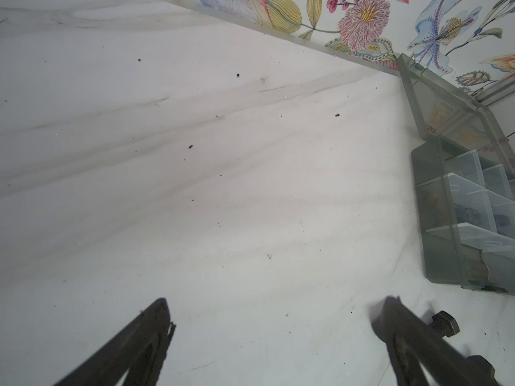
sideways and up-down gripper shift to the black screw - Right: 19 centimeters / down: 16 centimeters
